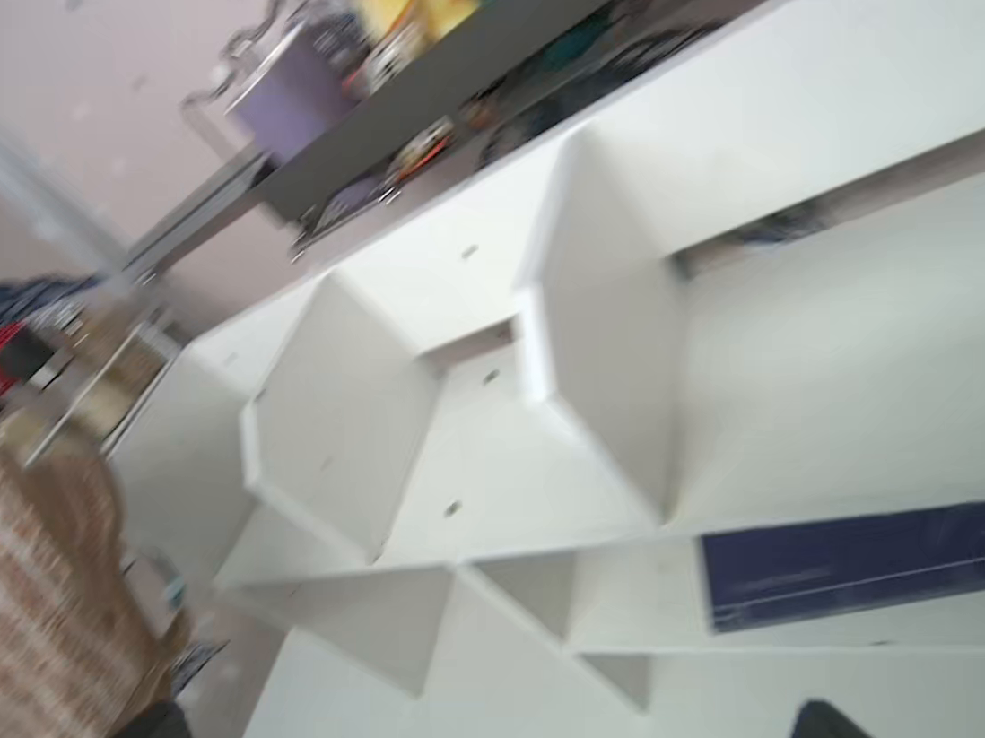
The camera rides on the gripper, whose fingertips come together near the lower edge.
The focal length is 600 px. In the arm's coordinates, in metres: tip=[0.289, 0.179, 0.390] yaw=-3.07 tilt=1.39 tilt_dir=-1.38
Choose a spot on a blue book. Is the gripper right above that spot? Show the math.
Blue book: at (853, 564)
Spot straight below the gripper: below the image
Gap right in the image ≈ 0.066 m
Gap up in the image ≈ 0.148 m
Image right, in the arm's axes = (cos(yaw), sin(yaw)) = (cos(-3.07), sin(-3.07)) = (-0.997, -0.072)
Image up, in the arm's axes = (-sin(yaw), cos(yaw)) = (0.072, -0.997)
Move = gap right × image right + gap up × image up = 0.066 × (-0.997, -0.072) + 0.148 × (0.072, -0.997) = (-0.055, -0.152) m
Target = tip + move = (0.289, 0.179) + (-0.055, -0.152) = (0.234, 0.027) m
Distance to move = √((-0.055)² + (-0.152)²) = 0.162 m
Lined up (within 0.02 m)? 0.162 ≥ 0.02, so no
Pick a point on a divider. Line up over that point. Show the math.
Divider: at (338, 411)
Spot straight below the gripper: below the image
Gap right in the image ≈ -0.165 m
Gap up in the image ≈ 0.247 m
Image right, in the arm's axes = (cos(yaw), sin(yaw)) = (cos(-3.07), sin(-3.07)) = (-0.997, -0.072)
Image up, in the arm's axes = (-sin(yaw), cos(yaw)) = (0.072, -0.997)
Move = gap right × image right + gap up × image up = -0.165 × (-0.997, -0.072) + 0.247 × (0.072, -0.997) = (0.182, -0.234) m
Target = tip + move = (0.289, 0.179) + (0.182, -0.234) = (0.471, -0.055) m
Distance to move = √(0.182² + (-0.234)²) = 0.296 m
Already lined up (within 0.02 m)? 0.296 ≥ 0.02, so no
